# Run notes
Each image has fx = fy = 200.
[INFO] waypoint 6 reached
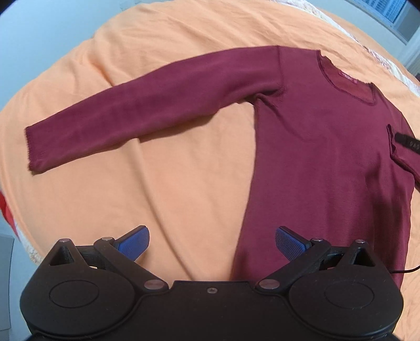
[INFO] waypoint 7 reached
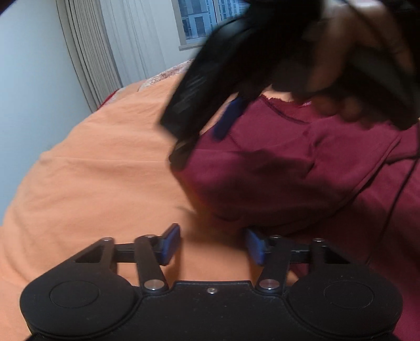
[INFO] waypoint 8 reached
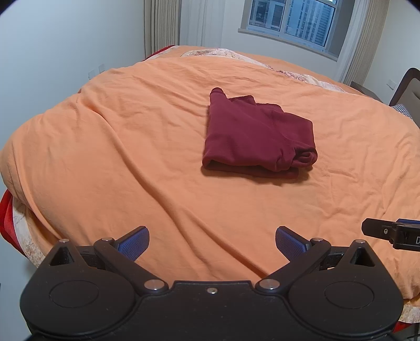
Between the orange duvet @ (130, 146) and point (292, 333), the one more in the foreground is point (292, 333).
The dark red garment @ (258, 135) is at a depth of 0.390 m.
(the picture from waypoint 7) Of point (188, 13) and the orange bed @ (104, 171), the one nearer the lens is the orange bed @ (104, 171).
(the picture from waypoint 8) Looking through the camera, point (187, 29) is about 2.070 m away.
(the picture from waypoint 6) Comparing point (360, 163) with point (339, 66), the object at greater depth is point (339, 66).
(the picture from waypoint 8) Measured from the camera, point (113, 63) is 1.741 m away.
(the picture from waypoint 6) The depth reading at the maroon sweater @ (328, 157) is 0.280 m.
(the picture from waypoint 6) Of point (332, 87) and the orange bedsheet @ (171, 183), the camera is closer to the orange bedsheet @ (171, 183).
